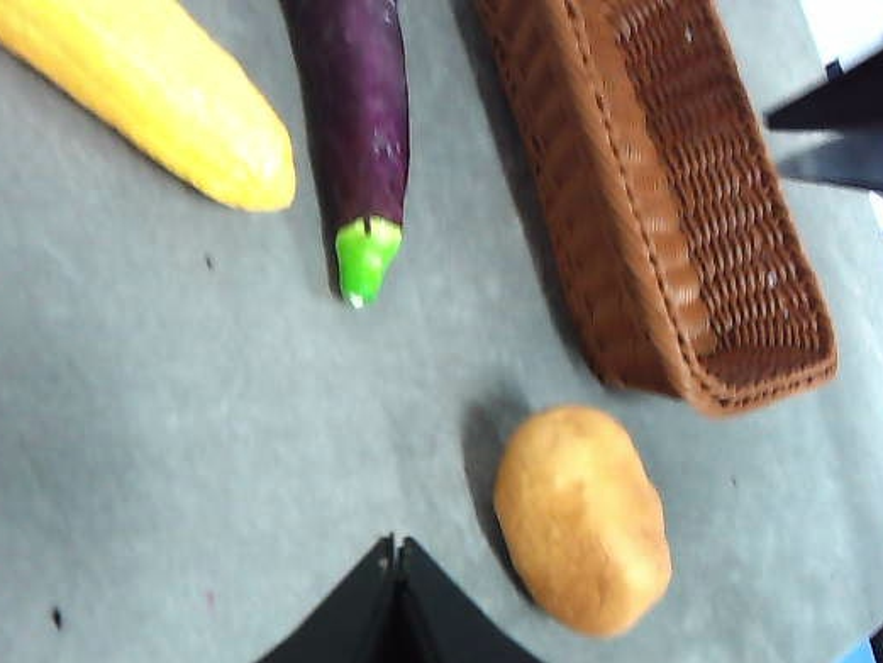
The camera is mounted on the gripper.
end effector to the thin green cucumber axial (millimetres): not in view
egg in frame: 0
